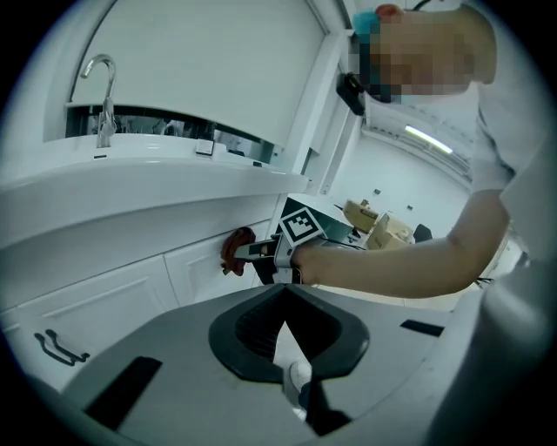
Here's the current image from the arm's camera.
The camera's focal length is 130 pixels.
- nearer the camera, pixel (198, 261) or the counter located at (173, 178): The counter located at (173, 178)
- range to pixel (394, 199): 3.22m
- more remote of pixel (342, 225) and pixel (326, 149): Pixel (326, 149)
- camera-to-pixel (381, 203) distance: 3.45m
- pixel (396, 158) z-depth: 2.89m
- pixel (360, 168) depth estimate: 3.47m
